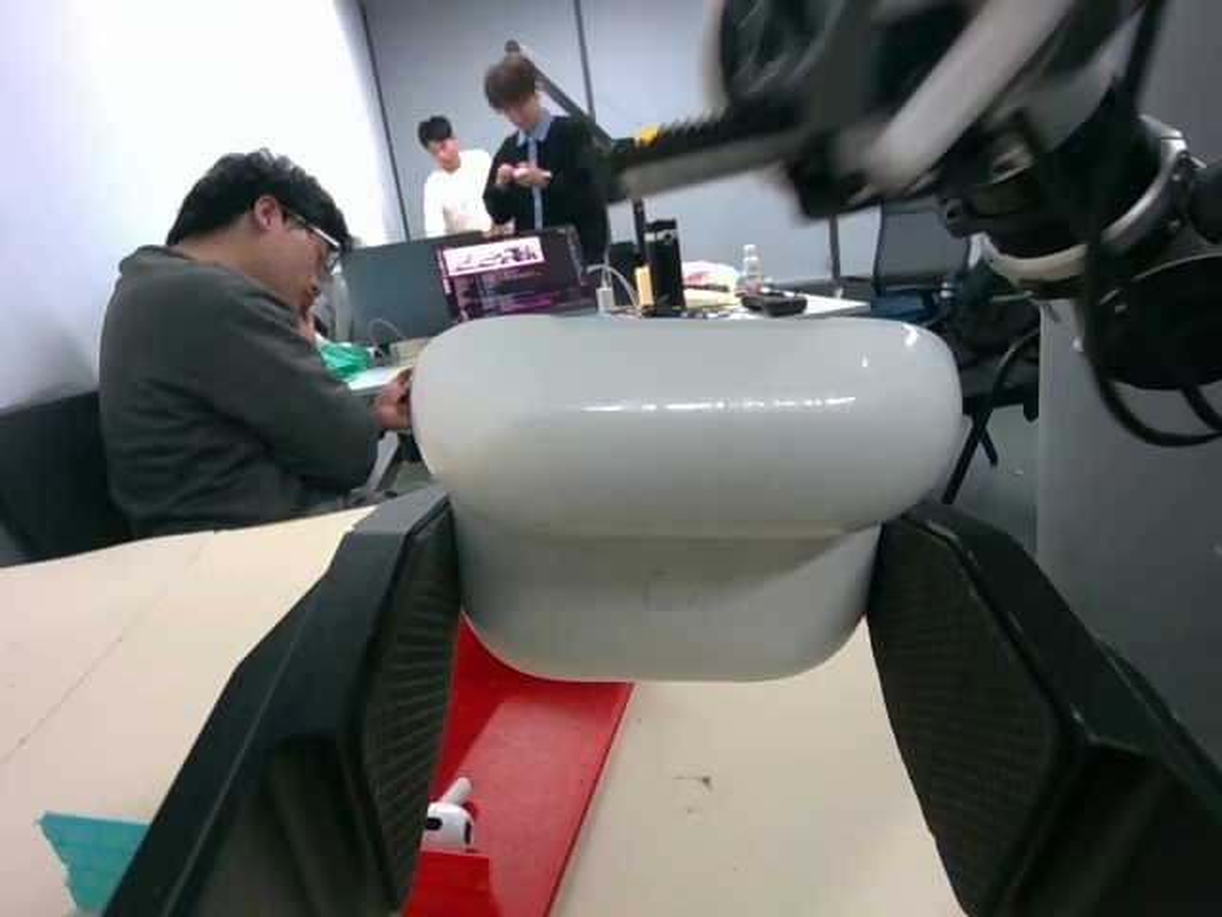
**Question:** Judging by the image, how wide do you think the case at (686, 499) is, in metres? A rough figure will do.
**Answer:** 0.05 metres.

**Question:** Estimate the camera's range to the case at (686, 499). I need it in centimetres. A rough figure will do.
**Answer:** 8 centimetres.

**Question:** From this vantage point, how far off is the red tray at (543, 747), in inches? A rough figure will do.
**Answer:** 11 inches.

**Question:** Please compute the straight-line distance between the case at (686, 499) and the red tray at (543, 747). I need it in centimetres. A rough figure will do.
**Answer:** 24 centimetres.

